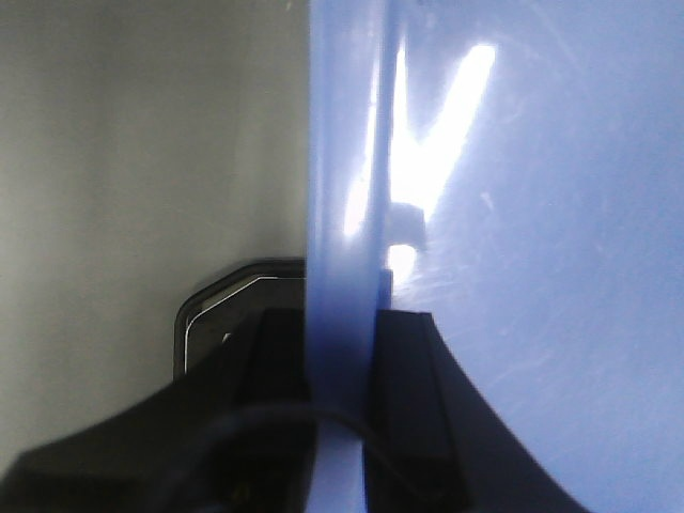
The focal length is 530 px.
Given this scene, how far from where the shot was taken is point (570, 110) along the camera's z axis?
172 mm

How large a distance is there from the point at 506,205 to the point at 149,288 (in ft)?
2.702

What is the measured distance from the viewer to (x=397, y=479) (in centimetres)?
6.7

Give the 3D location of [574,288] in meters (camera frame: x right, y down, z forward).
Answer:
(0.086, 0.019, 0.187)

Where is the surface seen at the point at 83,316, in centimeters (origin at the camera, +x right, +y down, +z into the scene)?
(-41.7, 14.4, 91.2)

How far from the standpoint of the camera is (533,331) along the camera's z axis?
0.654 ft

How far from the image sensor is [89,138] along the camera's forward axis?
877 mm

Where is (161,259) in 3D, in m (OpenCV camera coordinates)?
(-0.282, 0.045, 0.899)

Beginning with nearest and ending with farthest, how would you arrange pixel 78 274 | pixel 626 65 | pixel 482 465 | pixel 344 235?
pixel 482 465
pixel 344 235
pixel 626 65
pixel 78 274

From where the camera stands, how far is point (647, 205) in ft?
0.591

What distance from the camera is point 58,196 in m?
0.888

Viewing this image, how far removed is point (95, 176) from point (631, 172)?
861 millimetres

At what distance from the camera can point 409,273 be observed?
18.4 centimetres

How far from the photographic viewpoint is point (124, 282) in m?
0.907

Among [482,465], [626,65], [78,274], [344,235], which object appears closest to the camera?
[482,465]

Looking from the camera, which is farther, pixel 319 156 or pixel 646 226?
pixel 646 226

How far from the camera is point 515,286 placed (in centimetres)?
18.6

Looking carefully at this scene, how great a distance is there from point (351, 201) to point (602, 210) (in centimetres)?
12.0

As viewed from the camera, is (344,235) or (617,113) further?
(617,113)

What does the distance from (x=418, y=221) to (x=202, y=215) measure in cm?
74.0

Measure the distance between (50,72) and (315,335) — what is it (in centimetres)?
93.0

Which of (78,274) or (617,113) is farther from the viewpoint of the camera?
(78,274)

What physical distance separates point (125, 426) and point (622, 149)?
171 mm
